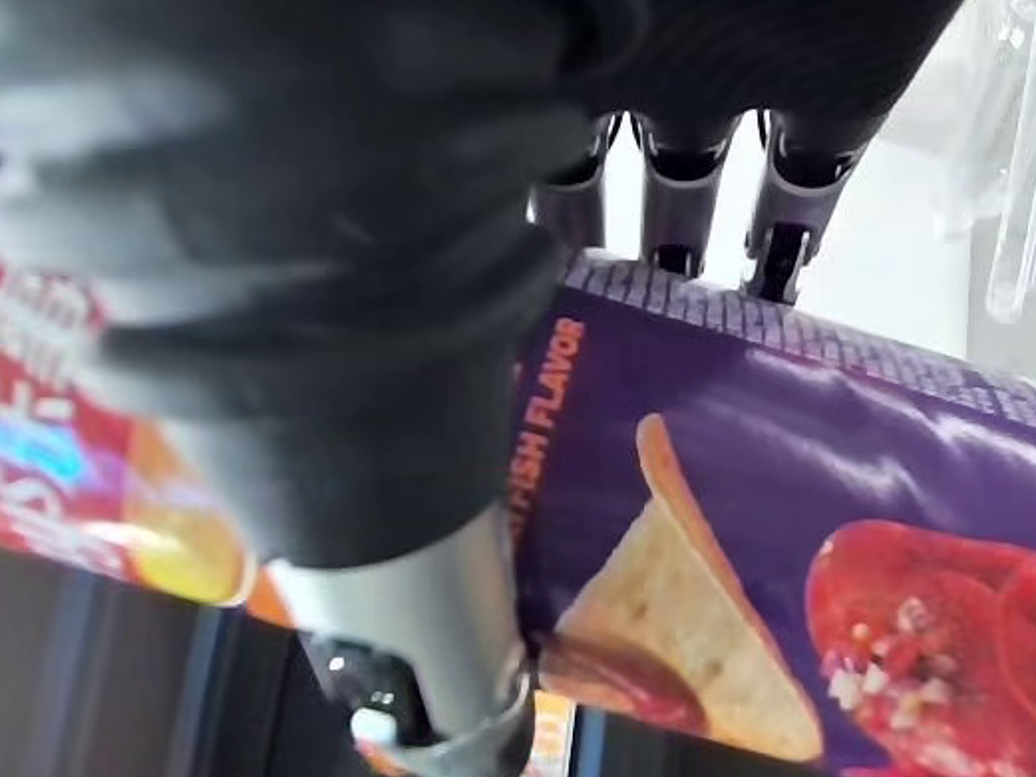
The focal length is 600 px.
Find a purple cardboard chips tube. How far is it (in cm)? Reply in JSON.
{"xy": [879, 561], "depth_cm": 9.0}
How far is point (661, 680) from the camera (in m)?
0.091
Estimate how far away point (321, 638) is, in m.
0.068
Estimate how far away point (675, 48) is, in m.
0.064
